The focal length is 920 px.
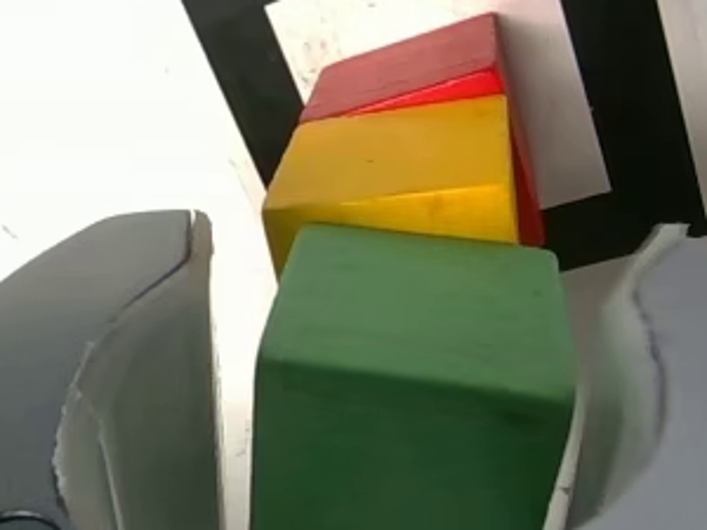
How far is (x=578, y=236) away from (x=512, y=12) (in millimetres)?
58

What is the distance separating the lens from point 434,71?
7.43 inches

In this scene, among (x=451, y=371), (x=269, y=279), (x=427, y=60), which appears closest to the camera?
(x=451, y=371)

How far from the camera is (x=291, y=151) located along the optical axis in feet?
0.564

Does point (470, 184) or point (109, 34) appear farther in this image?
point (109, 34)

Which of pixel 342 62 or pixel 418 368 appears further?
pixel 342 62

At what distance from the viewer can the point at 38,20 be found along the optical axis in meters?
0.222

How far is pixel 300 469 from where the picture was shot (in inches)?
4.74

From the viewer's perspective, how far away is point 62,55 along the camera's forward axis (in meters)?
0.226

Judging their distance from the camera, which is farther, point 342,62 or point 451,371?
point 342,62

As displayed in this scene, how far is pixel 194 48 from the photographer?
22.2cm

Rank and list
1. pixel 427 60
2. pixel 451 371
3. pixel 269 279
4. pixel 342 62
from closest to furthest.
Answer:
1. pixel 451 371
2. pixel 427 60
3. pixel 342 62
4. pixel 269 279

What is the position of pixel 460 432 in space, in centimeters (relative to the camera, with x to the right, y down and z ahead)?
(1.3, 2.1, 11.5)

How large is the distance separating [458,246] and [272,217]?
3.1 cm

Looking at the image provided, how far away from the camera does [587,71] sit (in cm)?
21.7

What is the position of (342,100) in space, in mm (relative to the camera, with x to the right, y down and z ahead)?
(-3, -33, 191)

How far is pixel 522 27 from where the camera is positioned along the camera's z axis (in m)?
0.213

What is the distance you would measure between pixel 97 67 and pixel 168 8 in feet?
0.081

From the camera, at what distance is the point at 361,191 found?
0.153 meters

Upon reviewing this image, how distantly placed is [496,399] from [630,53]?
12.5 cm

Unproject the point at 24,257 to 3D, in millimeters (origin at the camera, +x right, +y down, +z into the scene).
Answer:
(-95, -2, 257)

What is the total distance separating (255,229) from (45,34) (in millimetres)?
73

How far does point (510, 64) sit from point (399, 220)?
8.2cm
